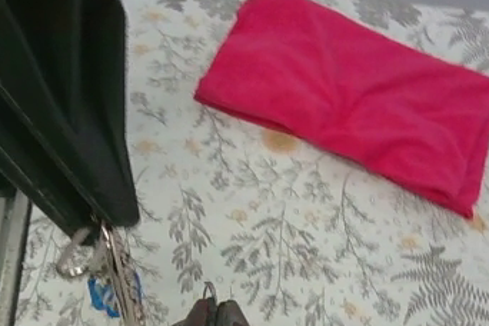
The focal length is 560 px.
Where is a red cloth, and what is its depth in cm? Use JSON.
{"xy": [299, 70], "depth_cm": 58.1}
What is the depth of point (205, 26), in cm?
64.3
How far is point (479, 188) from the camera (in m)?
0.56
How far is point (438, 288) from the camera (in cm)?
50.4
